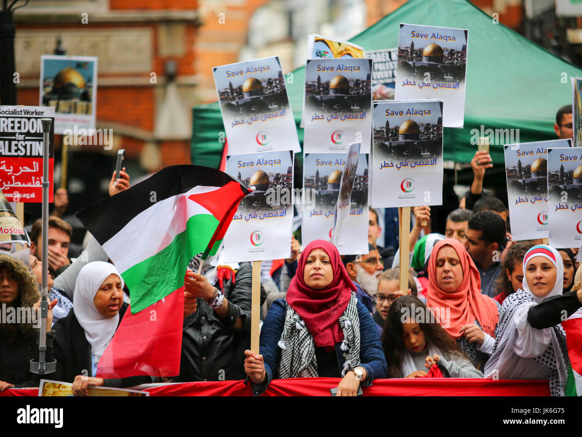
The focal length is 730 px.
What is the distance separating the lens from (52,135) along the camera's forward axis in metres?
4.49

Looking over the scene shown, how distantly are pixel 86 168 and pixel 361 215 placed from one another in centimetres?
814

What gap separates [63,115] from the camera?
674 centimetres

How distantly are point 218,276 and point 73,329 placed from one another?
0.89 meters

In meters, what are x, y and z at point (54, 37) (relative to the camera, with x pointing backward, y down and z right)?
(-12.42, -3.09, -4.04)

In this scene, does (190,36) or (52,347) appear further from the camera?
(190,36)

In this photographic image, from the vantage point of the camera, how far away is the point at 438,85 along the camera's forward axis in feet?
15.5

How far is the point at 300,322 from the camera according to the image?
377 centimetres

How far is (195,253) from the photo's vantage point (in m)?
3.81

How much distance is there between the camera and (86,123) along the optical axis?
22.5 feet

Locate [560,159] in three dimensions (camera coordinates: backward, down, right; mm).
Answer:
(-4235, -344, 1572)

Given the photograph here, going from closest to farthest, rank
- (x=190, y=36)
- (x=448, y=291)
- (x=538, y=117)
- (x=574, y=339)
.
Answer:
1. (x=574, y=339)
2. (x=448, y=291)
3. (x=538, y=117)
4. (x=190, y=36)

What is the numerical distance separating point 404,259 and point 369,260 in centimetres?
114

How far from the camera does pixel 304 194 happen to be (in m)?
4.51

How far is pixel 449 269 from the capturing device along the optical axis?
418cm

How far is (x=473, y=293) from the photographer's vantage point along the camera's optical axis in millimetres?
4219

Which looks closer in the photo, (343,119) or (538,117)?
(343,119)

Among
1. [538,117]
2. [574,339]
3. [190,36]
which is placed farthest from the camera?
[190,36]

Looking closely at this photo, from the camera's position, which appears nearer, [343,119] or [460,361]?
[460,361]

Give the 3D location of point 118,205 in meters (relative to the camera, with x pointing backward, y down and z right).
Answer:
(-3.77, -0.07, -0.89)

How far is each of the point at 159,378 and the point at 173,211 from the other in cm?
97

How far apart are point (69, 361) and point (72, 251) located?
236 centimetres
